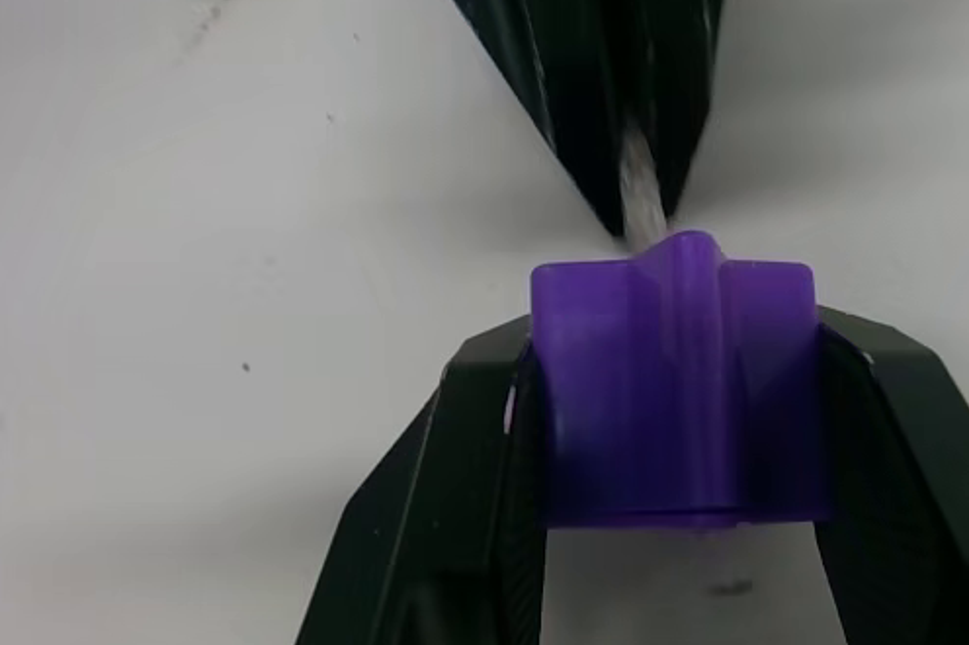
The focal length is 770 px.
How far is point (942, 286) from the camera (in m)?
0.11
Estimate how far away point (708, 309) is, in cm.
7.8
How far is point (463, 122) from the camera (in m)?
0.11
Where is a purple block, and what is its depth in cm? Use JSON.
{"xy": [680, 389], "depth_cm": 7.7}
